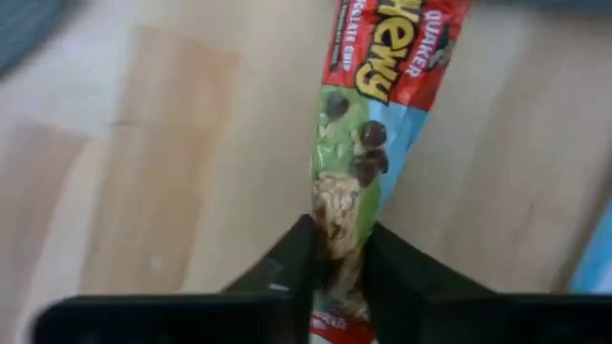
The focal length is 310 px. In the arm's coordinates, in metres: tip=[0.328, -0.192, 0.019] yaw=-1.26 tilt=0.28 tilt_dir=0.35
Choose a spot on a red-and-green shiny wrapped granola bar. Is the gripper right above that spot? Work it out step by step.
Red-and-green shiny wrapped granola bar: at (368, 143)
Where the gripper would land: (337, 229)
Offset right in the picture ≈ 0.006 m
Offset up in the picture ≈ 0.029 m
Picture right, in the arm's axes = (cos(yaw), sin(yaw)) = (cos(-1.26), sin(-1.26)) = (0.306, -0.952)
Picture up, in the arm's axes = (-sin(yaw), cos(yaw)) = (0.952, 0.306)
Move = offset right * picture right + offset up * picture up = 0.006 * (0.306, -0.952) + 0.029 * (0.952, 0.306) = (0.029, 0.003) m
Target = tip + move = (0.328, -0.192) + (0.029, 0.003) = (0.357, -0.189) m
Length of the move = sqrt(0.029^2 + 0.003^2) = 0.029 m
Lined up (within 0.02 m)? 0.029 >= 0.02, so no
